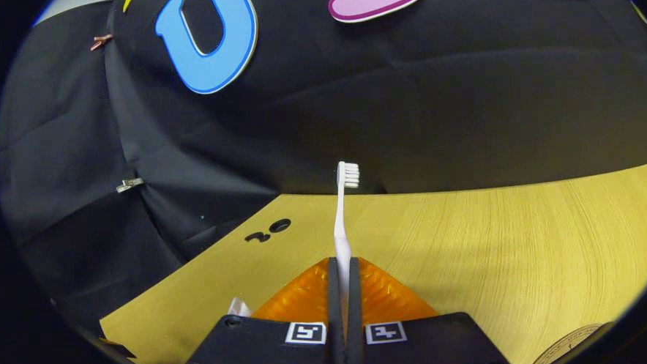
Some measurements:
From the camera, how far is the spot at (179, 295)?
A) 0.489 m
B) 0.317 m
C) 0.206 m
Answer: B
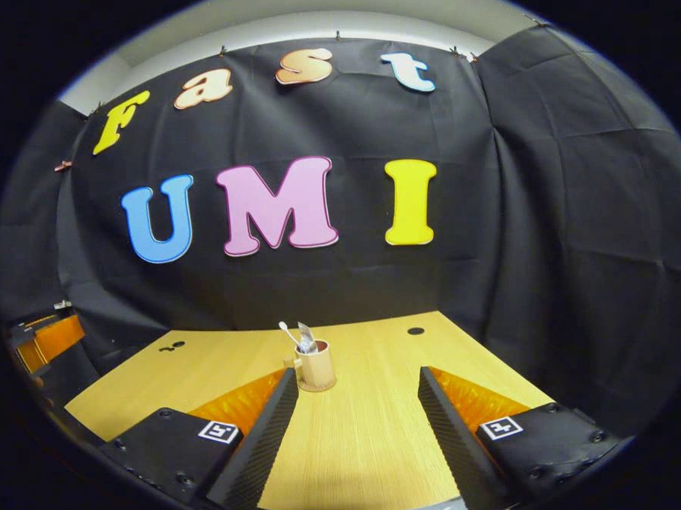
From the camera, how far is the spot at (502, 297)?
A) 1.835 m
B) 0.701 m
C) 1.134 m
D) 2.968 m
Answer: B
